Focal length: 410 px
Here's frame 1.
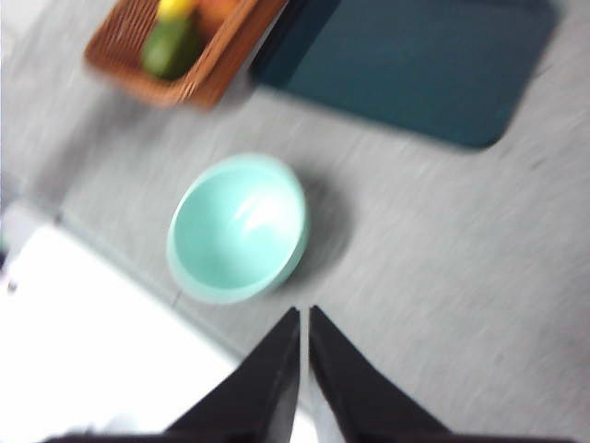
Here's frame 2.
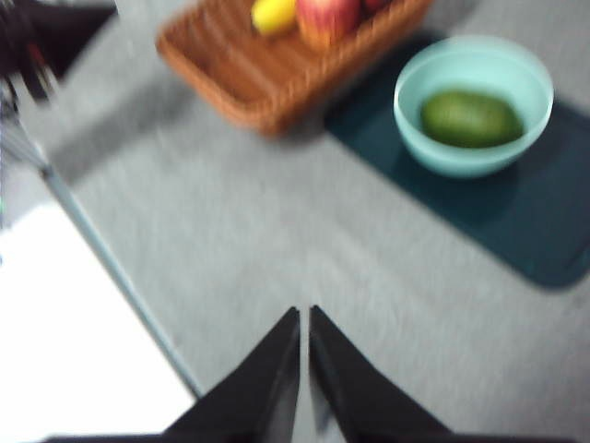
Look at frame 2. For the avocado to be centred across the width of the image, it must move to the left.
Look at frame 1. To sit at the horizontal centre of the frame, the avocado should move right.
